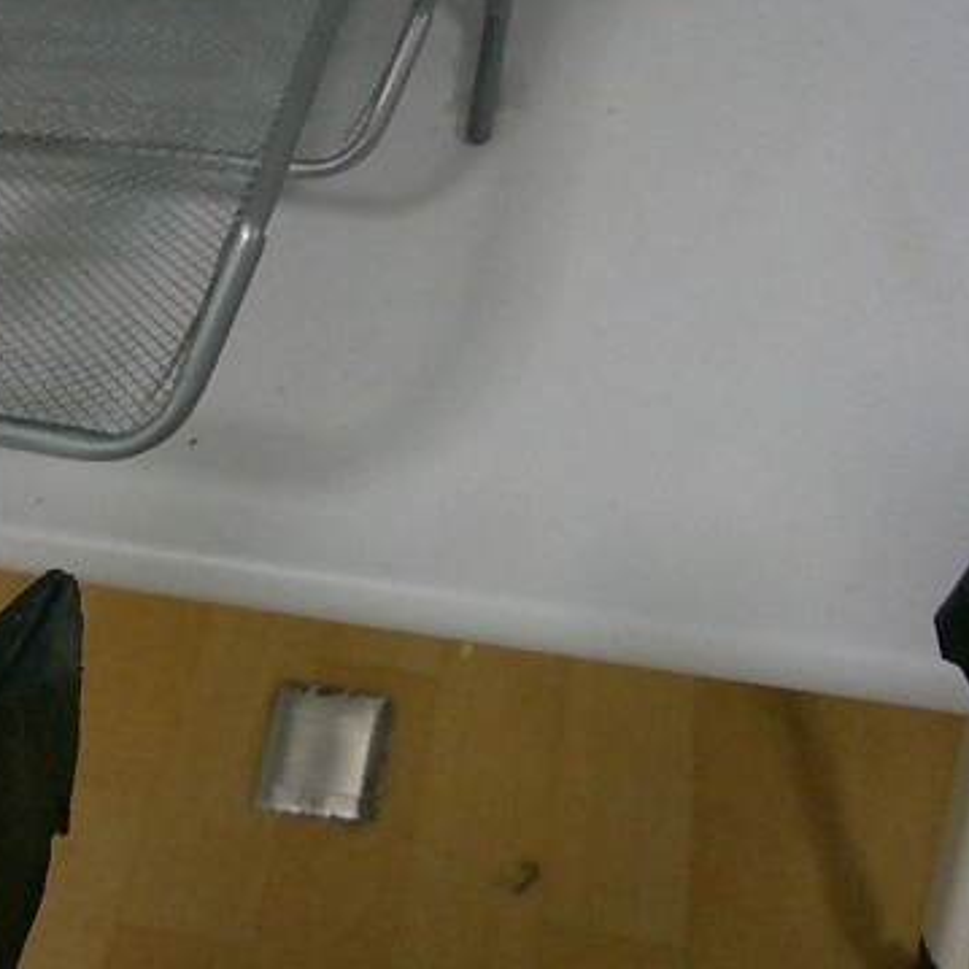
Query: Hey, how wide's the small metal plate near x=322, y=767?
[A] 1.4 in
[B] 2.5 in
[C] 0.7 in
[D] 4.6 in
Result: D
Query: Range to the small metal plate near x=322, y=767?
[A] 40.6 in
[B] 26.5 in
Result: A
